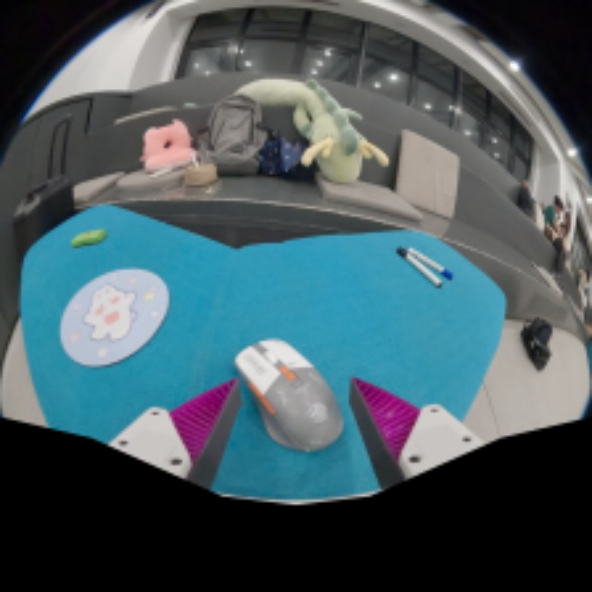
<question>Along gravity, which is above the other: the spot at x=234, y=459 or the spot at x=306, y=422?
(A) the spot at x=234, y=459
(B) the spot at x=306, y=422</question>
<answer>B</answer>
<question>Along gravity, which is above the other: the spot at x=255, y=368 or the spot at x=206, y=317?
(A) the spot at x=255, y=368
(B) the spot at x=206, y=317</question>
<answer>A</answer>
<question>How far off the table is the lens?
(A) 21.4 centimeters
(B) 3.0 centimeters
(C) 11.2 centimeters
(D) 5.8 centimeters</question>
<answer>A</answer>
